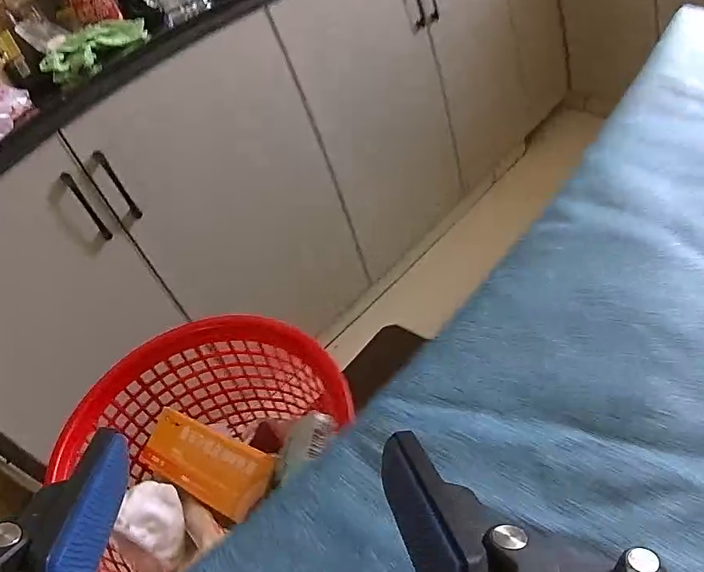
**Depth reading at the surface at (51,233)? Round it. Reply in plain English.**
The depth is 60 centimeters.

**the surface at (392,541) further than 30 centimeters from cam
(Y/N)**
N

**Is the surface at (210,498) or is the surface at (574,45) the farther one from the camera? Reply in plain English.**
The surface at (574,45) is further away.

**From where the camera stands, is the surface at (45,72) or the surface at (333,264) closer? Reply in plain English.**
Looks like the surface at (45,72).

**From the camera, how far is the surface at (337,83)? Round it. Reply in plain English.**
Close to 87 centimeters.

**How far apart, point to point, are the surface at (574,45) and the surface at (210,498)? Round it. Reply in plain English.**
Straight line: 176 centimeters.

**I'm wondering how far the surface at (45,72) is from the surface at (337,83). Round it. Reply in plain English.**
About 53 centimeters, straight-line.

